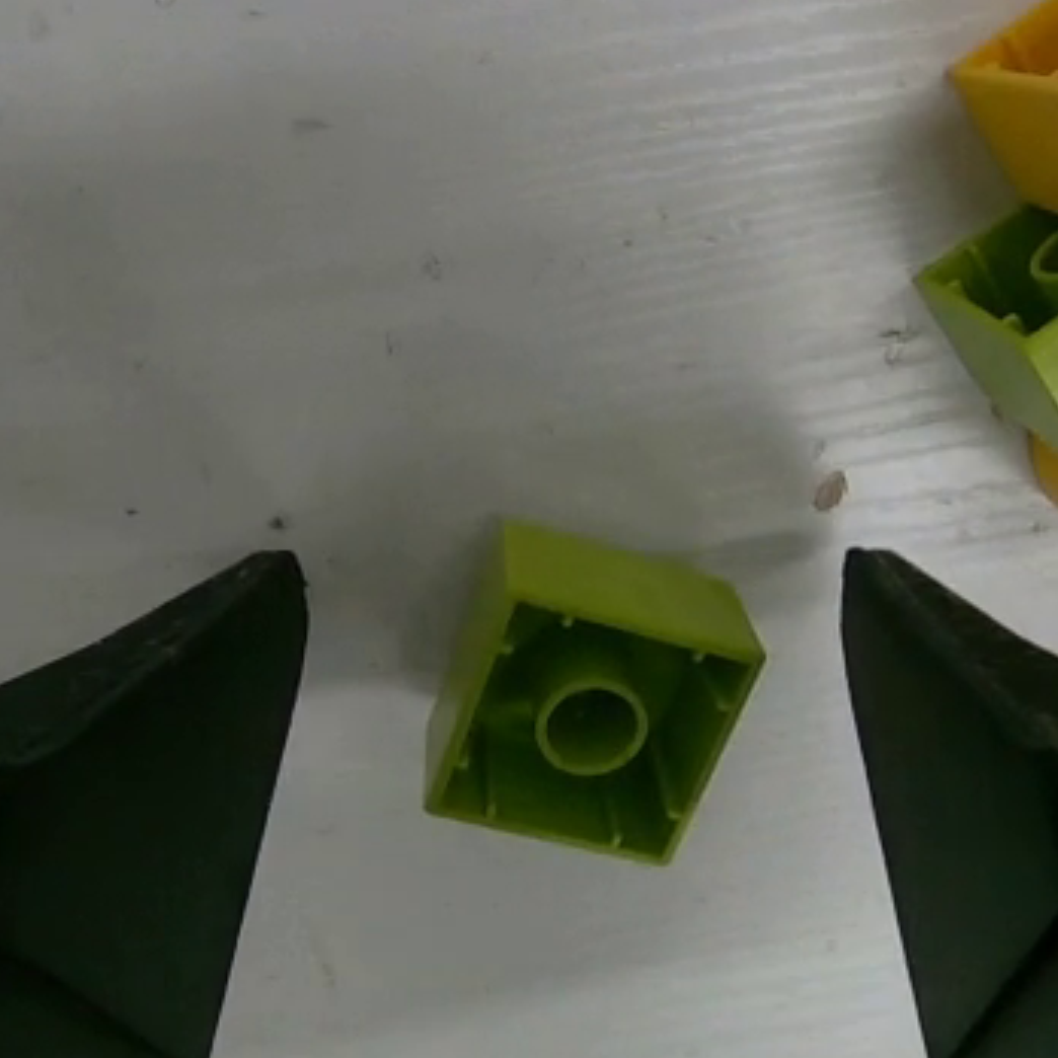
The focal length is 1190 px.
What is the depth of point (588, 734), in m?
0.143
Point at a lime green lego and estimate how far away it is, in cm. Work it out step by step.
Pixel: (606, 664)
Opposite edges: (558, 839), (632, 554)
Apparent size = sqrt((632 - 558)**2 + (839 - 554)**2) = 294 px
True size ~ 3.6 cm
Depth = focal length * true size / apparent size = 1190 * 3.6 / 294 = 14.6 cm
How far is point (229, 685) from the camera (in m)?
0.125
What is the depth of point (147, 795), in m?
0.103
